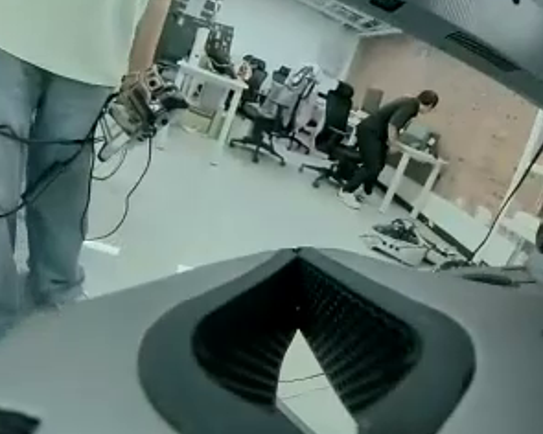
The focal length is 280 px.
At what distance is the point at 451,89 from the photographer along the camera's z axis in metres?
2.794

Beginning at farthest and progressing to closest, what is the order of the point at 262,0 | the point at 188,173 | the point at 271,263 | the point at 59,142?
the point at 262,0 → the point at 188,173 → the point at 59,142 → the point at 271,263

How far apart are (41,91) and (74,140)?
5.29 inches

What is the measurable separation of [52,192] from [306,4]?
16.866 ft

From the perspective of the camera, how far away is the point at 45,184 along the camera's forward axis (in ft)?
1.886

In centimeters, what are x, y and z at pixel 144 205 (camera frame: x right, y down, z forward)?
(-69.7, -3.8, 150.9)

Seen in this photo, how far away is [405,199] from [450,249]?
1017 mm

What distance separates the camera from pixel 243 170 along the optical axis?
2610 millimetres

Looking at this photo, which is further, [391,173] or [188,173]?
[391,173]

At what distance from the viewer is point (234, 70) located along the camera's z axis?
205.1cm

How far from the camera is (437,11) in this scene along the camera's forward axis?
0.207 metres

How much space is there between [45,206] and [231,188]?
62.42 inches

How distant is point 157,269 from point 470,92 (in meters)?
3.445

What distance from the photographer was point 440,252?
6.698 feet

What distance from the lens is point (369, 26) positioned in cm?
393.2

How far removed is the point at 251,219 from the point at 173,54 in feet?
14.506

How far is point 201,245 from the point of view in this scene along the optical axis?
4.690ft

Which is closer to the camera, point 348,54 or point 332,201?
point 332,201

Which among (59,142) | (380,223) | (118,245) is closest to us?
(59,142)

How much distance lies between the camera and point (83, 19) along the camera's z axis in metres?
0.386

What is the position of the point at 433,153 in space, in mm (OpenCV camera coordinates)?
(1925, -649, 2963)

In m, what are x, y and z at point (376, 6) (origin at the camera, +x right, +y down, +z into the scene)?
(0.123, -0.234, 0.242)

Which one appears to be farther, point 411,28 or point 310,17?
point 310,17
